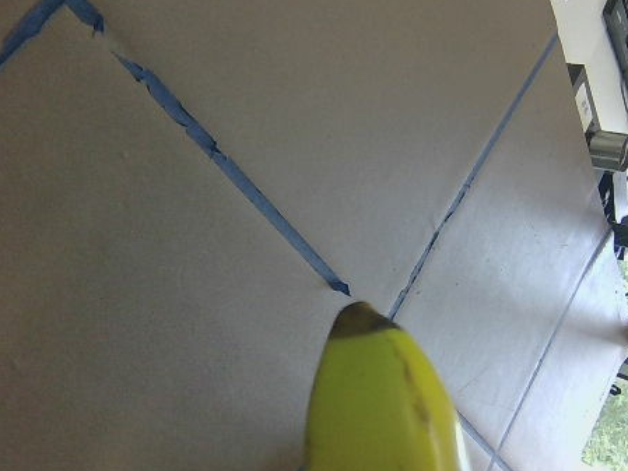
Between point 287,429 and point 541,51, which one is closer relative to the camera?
point 287,429

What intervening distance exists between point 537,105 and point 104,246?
20.90 inches

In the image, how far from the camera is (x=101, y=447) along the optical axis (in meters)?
0.408

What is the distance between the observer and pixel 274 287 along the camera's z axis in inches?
19.08

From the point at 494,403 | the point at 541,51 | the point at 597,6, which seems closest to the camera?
the point at 541,51

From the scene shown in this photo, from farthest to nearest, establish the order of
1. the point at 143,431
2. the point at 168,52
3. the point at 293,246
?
1. the point at 293,246
2. the point at 143,431
3. the point at 168,52

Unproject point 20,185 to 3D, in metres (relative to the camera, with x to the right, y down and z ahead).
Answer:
(-0.146, -0.025, 0.334)

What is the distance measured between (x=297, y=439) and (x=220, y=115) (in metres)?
0.287

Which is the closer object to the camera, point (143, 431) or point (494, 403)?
point (143, 431)

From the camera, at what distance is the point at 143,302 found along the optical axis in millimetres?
404

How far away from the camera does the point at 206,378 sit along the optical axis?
457 millimetres

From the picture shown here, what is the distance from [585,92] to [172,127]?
70.6 centimetres

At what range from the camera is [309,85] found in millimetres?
460

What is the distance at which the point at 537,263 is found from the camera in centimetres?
83.1

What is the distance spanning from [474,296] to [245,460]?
0.335m

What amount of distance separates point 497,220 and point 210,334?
0.392m

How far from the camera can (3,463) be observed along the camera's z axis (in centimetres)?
36.4

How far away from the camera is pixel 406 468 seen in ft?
0.400

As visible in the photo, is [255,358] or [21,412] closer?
[21,412]

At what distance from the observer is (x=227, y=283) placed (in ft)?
1.474

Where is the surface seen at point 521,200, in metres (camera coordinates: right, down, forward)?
(0.242, -0.041, 0.748)

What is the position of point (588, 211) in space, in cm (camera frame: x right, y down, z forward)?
(39.6, -3.4, 91.8)

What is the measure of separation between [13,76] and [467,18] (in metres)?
0.402
